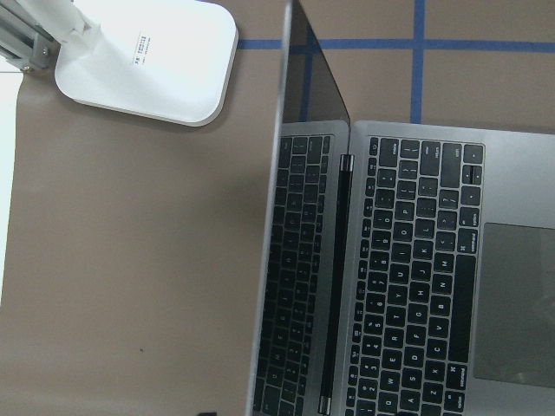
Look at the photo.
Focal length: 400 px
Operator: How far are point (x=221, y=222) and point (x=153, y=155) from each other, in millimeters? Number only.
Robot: 96
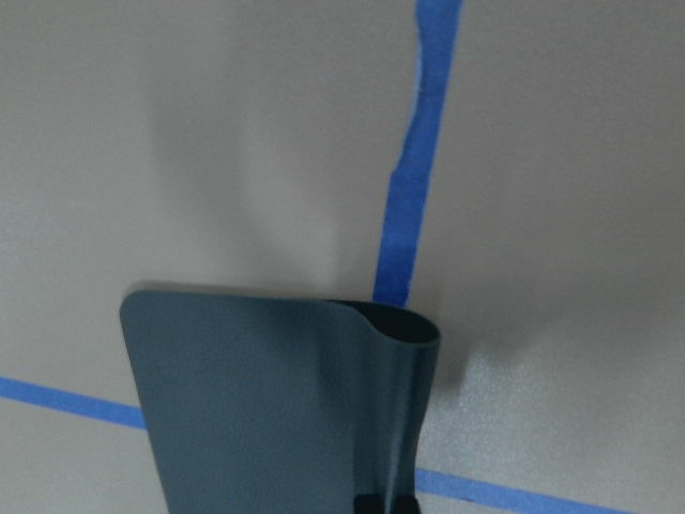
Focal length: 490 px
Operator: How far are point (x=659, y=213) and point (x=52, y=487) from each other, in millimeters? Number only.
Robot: 243
